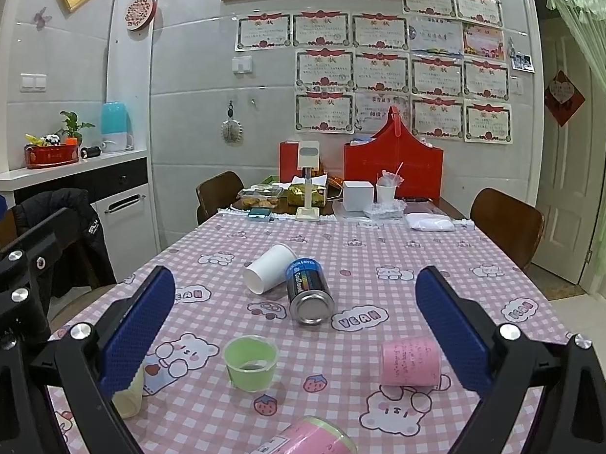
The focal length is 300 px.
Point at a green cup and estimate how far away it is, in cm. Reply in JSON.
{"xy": [250, 357], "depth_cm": 32.9}
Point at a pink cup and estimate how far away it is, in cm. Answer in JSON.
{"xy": [407, 361], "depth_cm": 27.0}
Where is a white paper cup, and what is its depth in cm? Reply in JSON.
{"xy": [264, 274], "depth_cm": 49.1}
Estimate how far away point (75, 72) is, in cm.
125.3
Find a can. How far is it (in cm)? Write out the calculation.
Position in the image: (313, 307)
Edge pixels: (288, 294), (327, 289)
Span in pixels = √((327 - 288)² + (294 - 289)²) = 39 px
Physical span ≈ 5.6 cm
Depth = focal length · physical span / span in pixels = 300 · 5.6 / 39 = 43.1 cm
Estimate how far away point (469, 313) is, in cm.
7.7
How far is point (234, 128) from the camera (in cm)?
145.2
